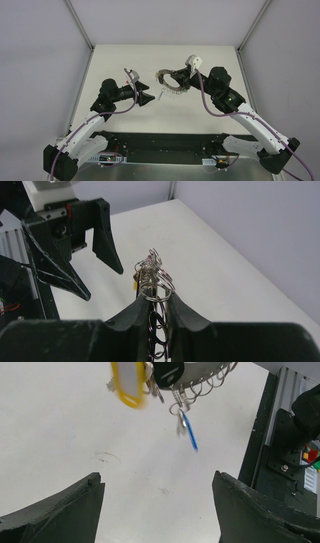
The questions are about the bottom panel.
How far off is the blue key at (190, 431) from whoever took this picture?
49.0cm.
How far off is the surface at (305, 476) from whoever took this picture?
50.0cm.
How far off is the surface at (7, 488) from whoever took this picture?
35.2cm.
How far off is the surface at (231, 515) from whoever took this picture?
11.2cm.
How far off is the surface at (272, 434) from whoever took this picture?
54.9cm.
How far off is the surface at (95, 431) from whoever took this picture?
43.9cm.
